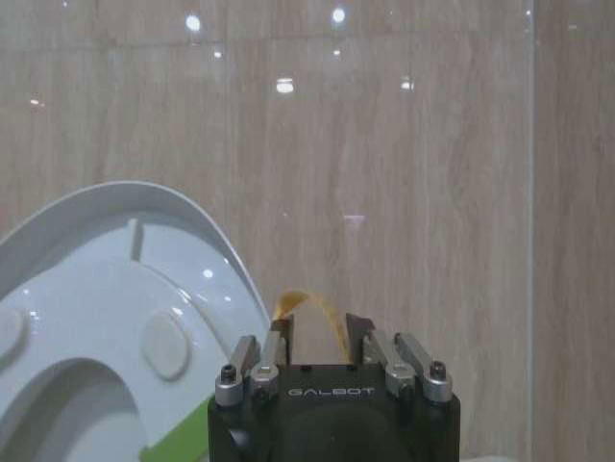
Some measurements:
Q1. Which is the more distant of the spot at pixel (580, 250) and the toilet lid at (86, 261)? Reply in plain English.
A1. The spot at pixel (580, 250) lies farther out.

Q2. Distance of the spot at pixel (40, 32) from the lens? Reply in plain English.
A2. About 54.0 centimeters.

Q3. In this image, which is closer: the spot at pixel (255, 48) or the spot at pixel (128, 194)? Reply in plain English.
A3. Pretty sure it's the spot at pixel (128, 194).

Q4. the spot at pixel (215, 174) further than 100 centimeters from cam
Return a boolean.
A4. false

Q5. Looking at this photo, what's the depth of the spot at pixel (332, 229)? Reply in plain English.
A5. 50.9 centimeters or so.

